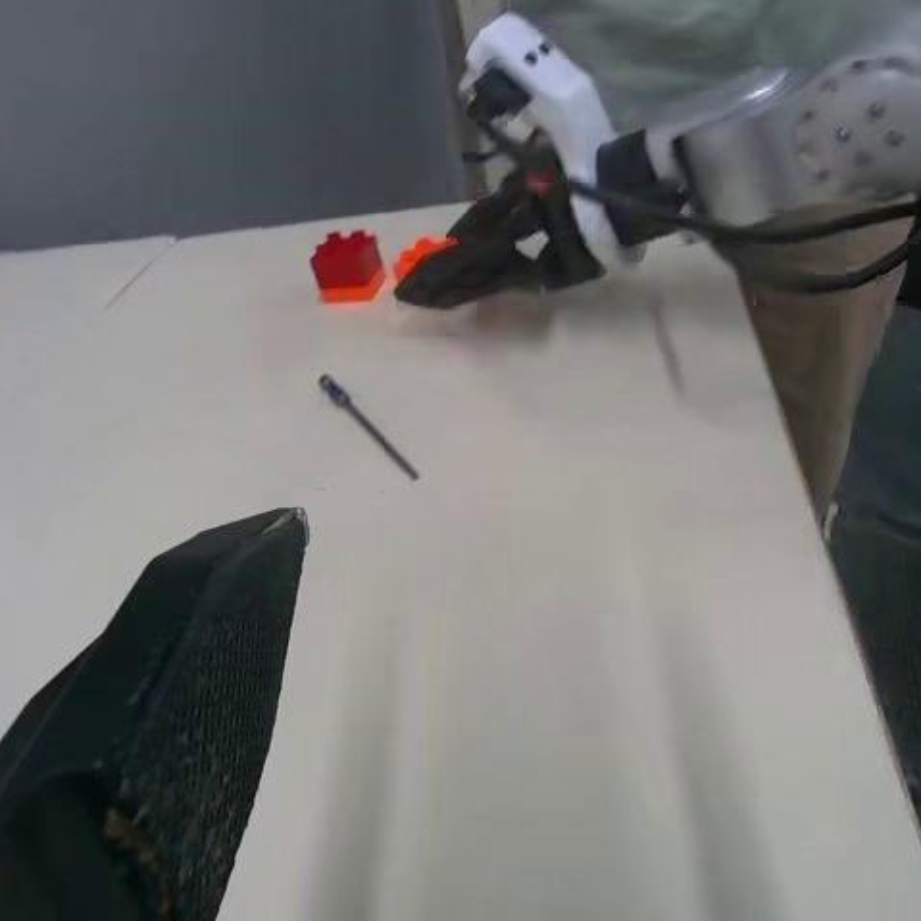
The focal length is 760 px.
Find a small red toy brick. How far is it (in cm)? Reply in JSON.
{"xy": [347, 266], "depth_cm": 40.9}
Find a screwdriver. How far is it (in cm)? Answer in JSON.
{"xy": [339, 397], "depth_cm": 33.7}
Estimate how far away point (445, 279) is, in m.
0.356
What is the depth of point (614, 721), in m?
0.205
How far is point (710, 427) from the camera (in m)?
0.298
